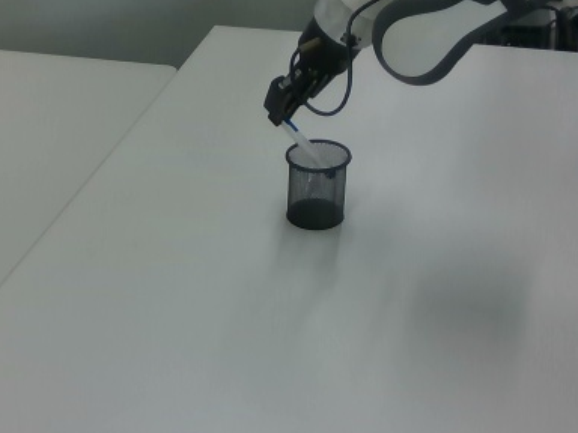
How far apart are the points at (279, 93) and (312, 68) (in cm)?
5.5
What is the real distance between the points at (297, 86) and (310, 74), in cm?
2.5
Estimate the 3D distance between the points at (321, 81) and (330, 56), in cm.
7.6
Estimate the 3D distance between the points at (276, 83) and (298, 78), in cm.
3.0
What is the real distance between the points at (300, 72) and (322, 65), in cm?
3.5
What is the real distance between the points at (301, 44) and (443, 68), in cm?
23.2
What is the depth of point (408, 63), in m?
1.003
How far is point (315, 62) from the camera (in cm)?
117.3
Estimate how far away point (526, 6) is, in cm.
92.9
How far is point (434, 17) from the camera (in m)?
0.971
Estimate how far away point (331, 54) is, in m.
1.158
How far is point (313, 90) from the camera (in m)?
1.251
